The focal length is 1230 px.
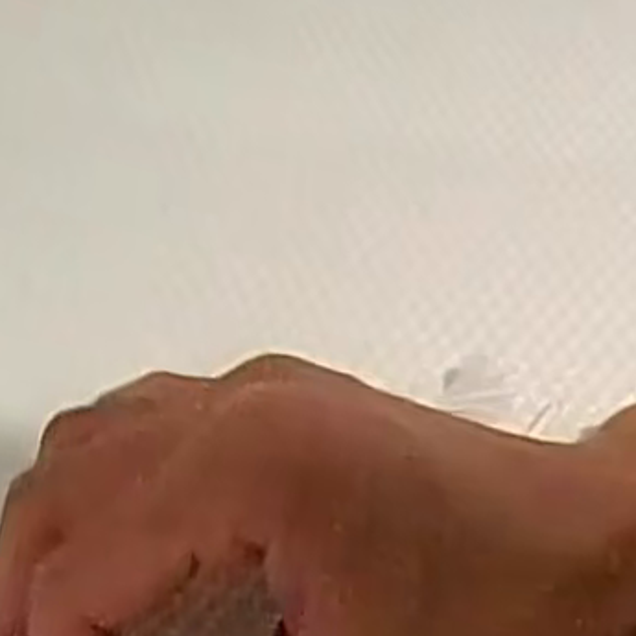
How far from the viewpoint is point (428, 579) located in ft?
0.789

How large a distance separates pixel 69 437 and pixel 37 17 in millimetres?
227

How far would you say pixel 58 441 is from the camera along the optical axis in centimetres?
25.2

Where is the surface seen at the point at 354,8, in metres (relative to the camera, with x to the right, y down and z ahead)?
(0.014, -0.117, 0.458)

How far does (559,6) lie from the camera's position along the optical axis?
0.440m

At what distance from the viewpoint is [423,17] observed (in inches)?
17.76

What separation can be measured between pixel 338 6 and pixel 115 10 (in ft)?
0.270

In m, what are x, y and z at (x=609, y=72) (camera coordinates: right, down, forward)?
(0.107, -0.090, 0.439)

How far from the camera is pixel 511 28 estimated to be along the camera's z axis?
44.5 centimetres

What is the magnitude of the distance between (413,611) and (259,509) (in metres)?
0.036

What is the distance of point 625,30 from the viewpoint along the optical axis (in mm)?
434

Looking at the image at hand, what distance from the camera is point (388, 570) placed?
0.792ft

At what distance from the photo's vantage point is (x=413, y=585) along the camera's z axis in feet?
0.790

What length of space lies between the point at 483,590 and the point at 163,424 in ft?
0.231

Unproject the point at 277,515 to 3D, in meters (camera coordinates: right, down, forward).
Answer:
(-0.007, 0.038, 0.243)

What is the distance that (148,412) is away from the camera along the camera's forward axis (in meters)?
0.250

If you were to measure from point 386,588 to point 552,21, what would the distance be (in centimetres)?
26.7
